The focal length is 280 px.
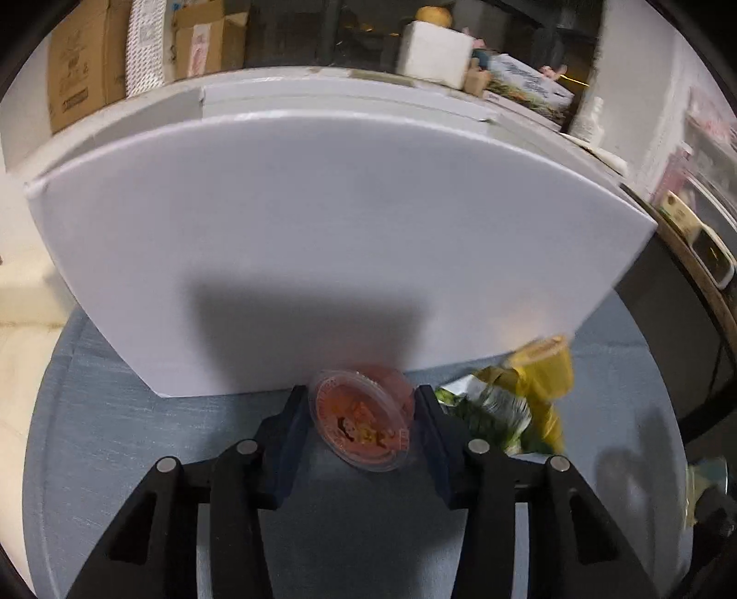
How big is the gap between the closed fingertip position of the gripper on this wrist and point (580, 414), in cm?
15.2

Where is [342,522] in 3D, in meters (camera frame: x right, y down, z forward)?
(-0.009, 0.086, 0.098)

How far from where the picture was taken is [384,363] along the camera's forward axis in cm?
12.7

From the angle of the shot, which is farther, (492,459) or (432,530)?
(432,530)

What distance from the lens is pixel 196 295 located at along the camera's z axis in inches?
2.68

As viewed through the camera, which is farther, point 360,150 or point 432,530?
point 432,530

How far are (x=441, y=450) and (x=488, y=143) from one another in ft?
0.282

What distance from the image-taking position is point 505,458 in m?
0.069

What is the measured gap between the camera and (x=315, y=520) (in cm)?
9.6

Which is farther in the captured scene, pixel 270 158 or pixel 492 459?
pixel 492 459

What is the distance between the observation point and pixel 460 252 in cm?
7.9

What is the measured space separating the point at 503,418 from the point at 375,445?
0.175 feet

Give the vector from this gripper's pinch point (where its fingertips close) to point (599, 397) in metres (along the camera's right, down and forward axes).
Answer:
(0.180, 0.025, 0.023)

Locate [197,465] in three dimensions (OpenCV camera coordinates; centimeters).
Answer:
(-5.3, 4.6, 7.0)

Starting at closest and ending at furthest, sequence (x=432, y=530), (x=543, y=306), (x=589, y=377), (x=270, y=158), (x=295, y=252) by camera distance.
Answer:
1. (x=270, y=158)
2. (x=295, y=252)
3. (x=432, y=530)
4. (x=543, y=306)
5. (x=589, y=377)

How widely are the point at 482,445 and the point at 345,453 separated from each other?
0.060 metres

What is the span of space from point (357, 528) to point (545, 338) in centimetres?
16.0

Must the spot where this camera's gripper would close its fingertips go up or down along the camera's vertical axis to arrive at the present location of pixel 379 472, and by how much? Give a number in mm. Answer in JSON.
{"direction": "down", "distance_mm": 31}

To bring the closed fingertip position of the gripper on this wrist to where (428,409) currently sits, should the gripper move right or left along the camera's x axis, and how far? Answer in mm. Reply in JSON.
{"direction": "right", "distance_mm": 24}

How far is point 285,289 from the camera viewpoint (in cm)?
7.6

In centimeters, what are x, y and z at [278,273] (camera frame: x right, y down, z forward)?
(-2.2, -1.2, 7.0)

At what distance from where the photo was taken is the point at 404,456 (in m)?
0.105

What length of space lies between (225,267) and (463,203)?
0.062m

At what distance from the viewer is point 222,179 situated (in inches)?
1.82

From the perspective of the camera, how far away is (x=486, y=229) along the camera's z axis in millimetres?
73

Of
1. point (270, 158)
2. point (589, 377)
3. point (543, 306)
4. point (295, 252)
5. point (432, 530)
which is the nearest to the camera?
point (270, 158)

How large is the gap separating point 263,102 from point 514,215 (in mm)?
221
